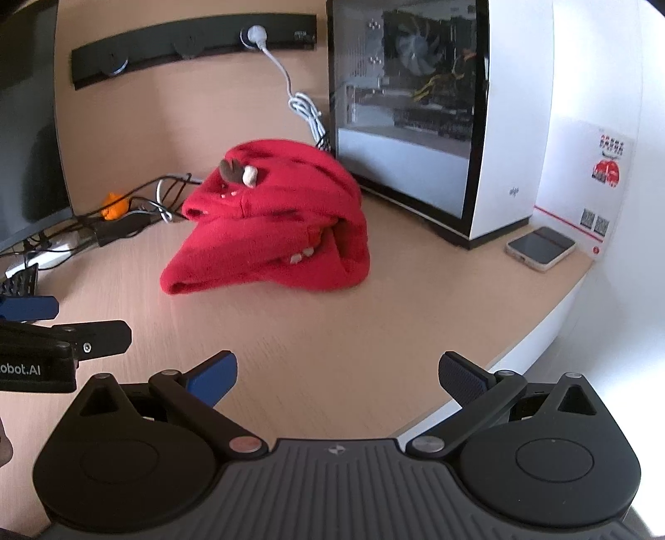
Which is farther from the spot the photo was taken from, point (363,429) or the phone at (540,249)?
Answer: Probably the phone at (540,249).
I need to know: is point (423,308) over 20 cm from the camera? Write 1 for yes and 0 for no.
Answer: 1
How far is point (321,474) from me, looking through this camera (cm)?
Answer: Close to 4.9 cm.
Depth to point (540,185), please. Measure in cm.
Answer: Looks like 42.2 cm.
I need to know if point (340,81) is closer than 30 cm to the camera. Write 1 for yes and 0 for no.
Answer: 0
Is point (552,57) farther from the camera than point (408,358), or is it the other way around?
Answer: point (552,57)
